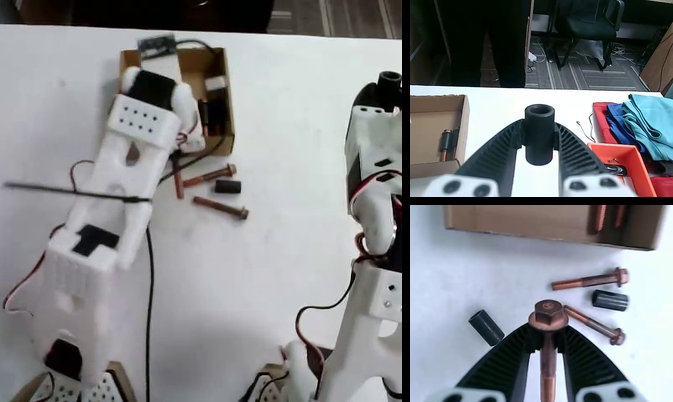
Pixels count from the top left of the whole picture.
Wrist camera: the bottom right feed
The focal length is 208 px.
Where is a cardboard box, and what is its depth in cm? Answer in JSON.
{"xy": [502, 210], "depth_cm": 20.0}
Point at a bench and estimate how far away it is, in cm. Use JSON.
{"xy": [452, 283], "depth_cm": 21.2}
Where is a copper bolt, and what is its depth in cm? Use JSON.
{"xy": [548, 318], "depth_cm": 11.7}
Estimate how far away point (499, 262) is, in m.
0.212
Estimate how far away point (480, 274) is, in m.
0.213
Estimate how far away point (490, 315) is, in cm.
22.2
